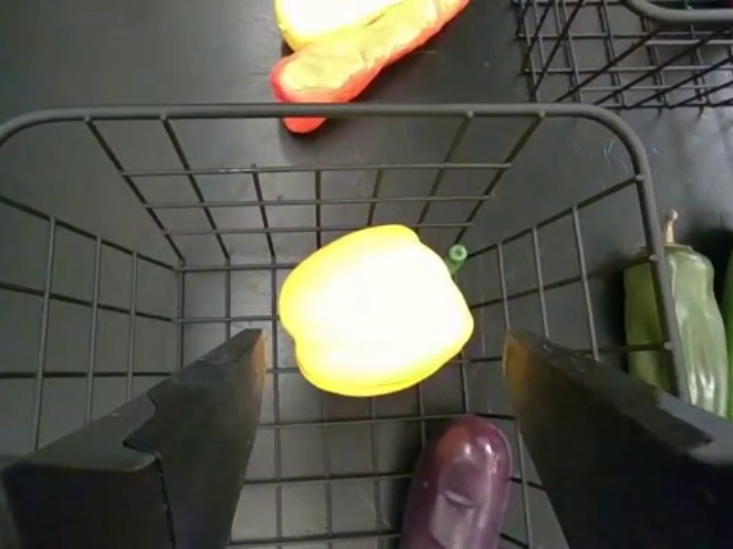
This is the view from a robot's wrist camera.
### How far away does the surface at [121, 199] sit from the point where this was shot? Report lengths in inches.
10.9 inches

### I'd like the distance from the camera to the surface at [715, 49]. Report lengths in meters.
0.330 meters

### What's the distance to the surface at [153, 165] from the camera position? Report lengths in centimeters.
28.2 centimeters

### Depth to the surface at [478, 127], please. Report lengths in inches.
12.0 inches

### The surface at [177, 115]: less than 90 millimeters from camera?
no

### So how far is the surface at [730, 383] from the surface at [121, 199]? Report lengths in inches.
13.3 inches

